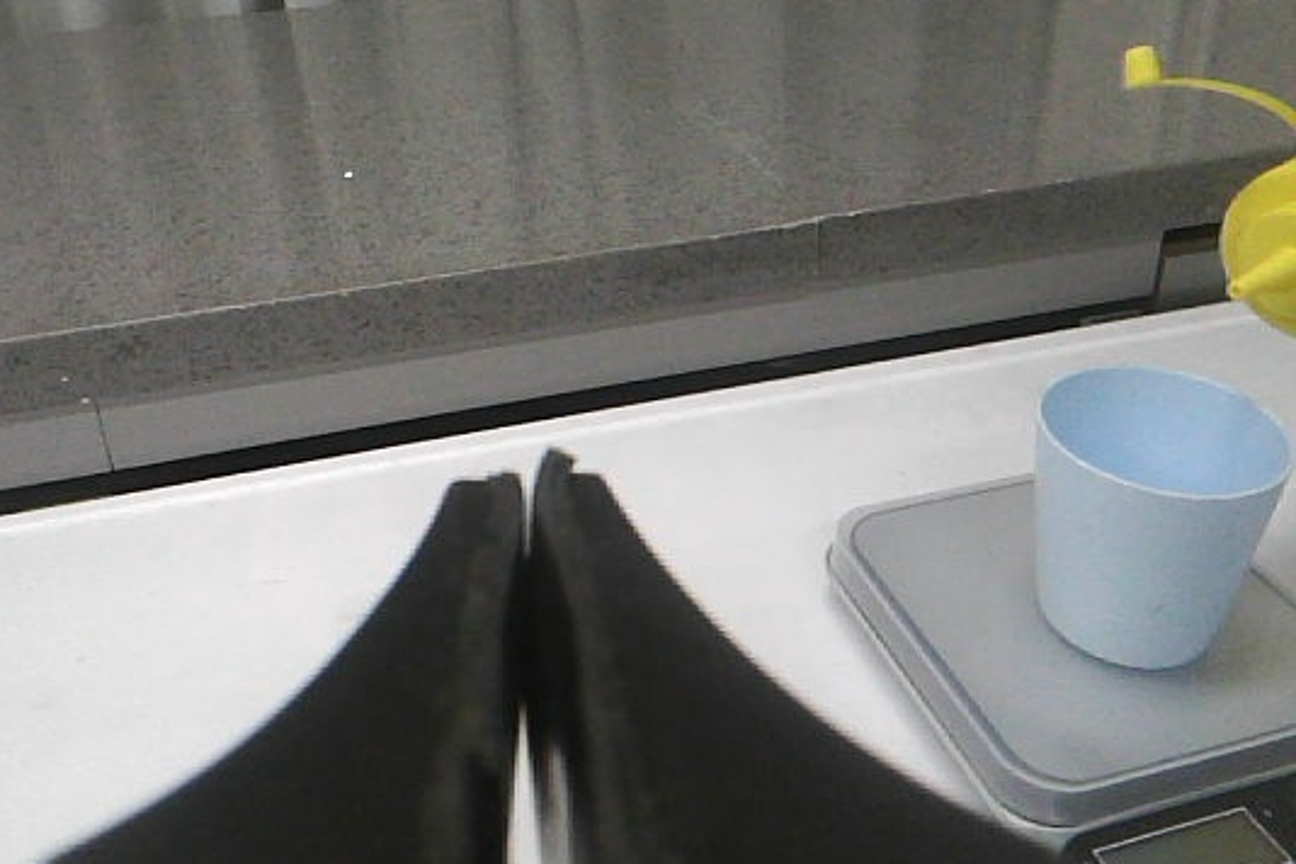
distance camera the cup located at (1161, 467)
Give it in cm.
42.0 centimeters
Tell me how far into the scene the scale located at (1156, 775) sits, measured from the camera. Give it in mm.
378 millimeters
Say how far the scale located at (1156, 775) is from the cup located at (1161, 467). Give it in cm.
10.3 centimeters
